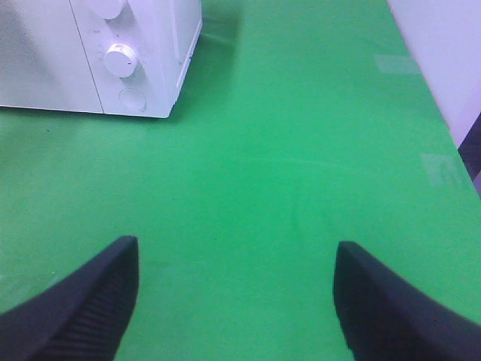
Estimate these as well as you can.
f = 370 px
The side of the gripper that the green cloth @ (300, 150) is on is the right.
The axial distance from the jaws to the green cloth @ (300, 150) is 39 cm.
